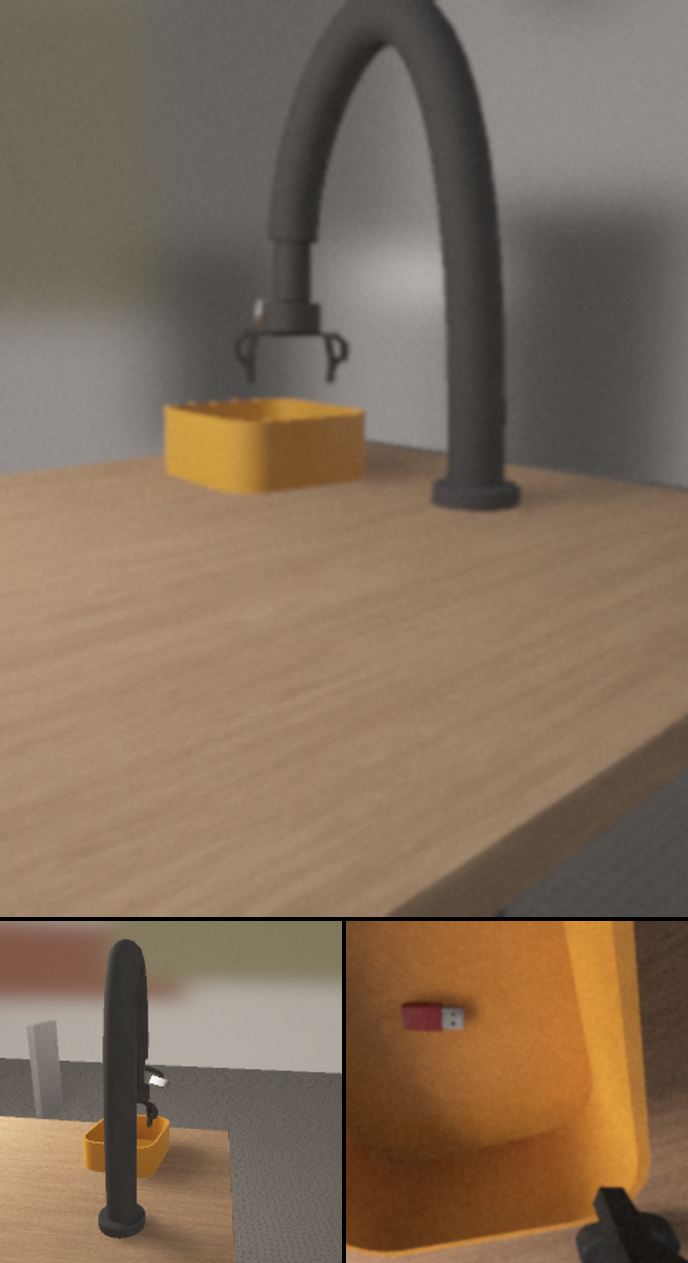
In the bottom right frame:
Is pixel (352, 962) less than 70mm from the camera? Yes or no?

No.

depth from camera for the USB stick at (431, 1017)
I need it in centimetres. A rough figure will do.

17cm.

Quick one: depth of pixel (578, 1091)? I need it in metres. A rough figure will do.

0.21m.

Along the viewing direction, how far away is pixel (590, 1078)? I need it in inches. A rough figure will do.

8in.

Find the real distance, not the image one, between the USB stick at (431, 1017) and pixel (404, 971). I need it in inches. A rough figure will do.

1in.

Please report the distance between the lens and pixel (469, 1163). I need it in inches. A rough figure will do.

9in.

